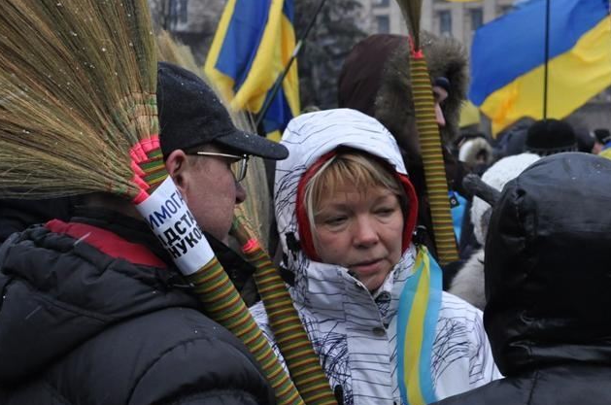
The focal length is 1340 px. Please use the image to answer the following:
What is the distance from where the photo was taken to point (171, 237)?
7.88ft

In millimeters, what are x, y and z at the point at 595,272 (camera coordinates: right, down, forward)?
(475, 114, 2175)

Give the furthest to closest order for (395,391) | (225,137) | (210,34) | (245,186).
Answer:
(210,34) > (245,186) > (395,391) > (225,137)

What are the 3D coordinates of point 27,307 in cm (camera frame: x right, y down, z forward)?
(-48, 18, 235)

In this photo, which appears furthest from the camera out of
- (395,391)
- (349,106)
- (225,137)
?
(349,106)

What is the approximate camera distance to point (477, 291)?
171 inches

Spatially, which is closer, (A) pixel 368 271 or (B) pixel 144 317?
(B) pixel 144 317

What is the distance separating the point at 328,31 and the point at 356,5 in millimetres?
1537

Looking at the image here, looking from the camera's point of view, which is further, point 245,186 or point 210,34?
point 210,34

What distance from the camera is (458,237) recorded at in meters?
6.94

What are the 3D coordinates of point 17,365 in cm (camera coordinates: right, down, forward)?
(-50, 29, 236)

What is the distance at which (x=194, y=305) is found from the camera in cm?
247

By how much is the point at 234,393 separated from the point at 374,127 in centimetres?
125

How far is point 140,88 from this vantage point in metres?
2.48

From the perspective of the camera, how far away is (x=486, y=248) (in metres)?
2.34

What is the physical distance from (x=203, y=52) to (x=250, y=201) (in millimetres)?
43163

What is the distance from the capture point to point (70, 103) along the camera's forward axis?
7.94 feet

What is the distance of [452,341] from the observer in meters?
3.25

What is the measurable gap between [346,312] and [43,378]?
3.33 ft

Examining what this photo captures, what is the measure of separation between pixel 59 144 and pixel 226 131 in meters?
0.41

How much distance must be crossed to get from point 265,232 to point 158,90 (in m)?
1.54

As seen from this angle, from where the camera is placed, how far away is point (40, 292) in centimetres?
236

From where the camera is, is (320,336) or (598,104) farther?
(598,104)
